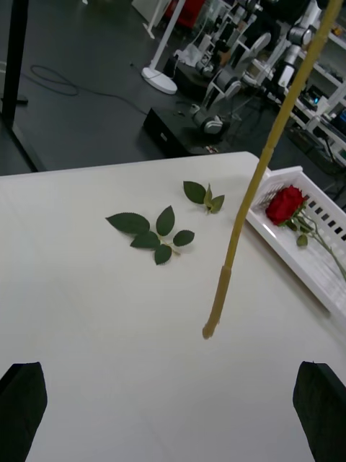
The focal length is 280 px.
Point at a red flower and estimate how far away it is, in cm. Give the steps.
Pixel: (285, 203)
Opposite edges: (275, 196), (293, 213)
Size in the image = √((293 − 275)² + (213 − 196)²) = 25 px
Actual size ≈ 6.4 cm
Depth = focal length × actual size ÷ size in the image = 280 × 6.4 ÷ 25 = 71.7 cm
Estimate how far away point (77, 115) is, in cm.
209.4
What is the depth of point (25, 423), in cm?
9.0
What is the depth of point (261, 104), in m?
4.350
